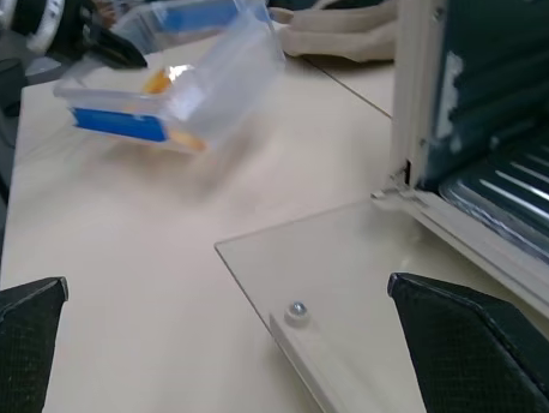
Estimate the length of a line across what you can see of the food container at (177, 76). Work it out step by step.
Physical span: about 20.1 cm
Endpoints: (68, 104), (281, 51)
Apparent span = sqrt((281 - 68)^2 + (104 - 51)^2) = 219 px
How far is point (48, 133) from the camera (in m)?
0.57
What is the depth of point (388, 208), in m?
0.31
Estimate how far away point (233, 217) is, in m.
0.37
